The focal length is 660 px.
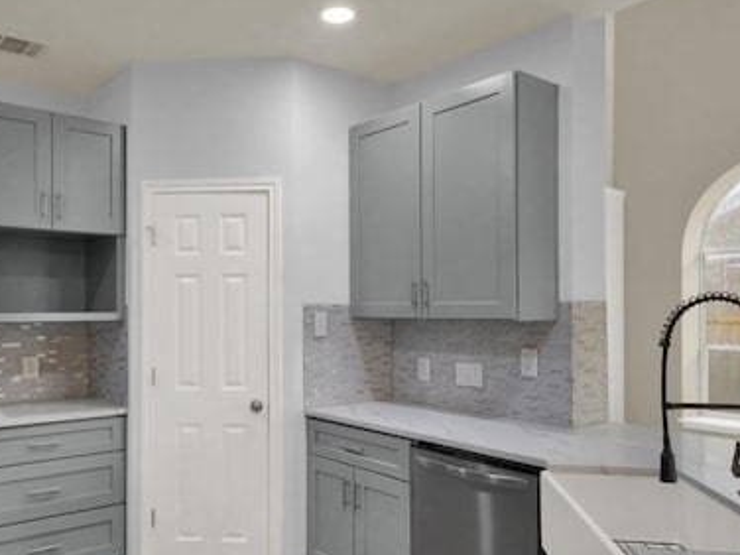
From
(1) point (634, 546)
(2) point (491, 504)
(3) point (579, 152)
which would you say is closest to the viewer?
(1) point (634, 546)

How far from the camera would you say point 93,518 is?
126 inches

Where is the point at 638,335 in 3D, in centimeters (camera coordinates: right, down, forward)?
(212, 47, 544)

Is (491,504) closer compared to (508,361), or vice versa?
(491,504)

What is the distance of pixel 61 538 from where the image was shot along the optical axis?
122 inches

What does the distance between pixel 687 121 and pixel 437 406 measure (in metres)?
3.31

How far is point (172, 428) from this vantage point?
10.8ft

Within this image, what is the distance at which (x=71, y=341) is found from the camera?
12.5 feet

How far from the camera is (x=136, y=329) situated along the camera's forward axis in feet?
10.9

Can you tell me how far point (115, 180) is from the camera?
11.3 feet

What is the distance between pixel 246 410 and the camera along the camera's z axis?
331 cm

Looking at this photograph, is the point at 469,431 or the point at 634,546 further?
the point at 469,431

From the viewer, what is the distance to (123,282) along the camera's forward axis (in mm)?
3466

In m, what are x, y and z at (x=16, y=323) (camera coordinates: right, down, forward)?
(-1.98, 0.26, 3.55)

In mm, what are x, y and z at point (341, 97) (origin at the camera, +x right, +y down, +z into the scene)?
(-163, -971, 3620)

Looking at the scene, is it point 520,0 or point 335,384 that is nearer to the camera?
point 520,0

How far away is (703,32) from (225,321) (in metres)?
4.30

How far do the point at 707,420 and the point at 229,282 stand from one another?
405 cm

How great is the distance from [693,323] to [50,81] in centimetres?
494

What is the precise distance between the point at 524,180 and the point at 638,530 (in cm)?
145

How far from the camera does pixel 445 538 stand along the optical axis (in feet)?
8.56

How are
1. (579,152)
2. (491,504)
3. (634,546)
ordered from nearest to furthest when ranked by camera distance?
(634,546)
(491,504)
(579,152)

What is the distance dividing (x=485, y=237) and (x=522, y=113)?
1.76ft
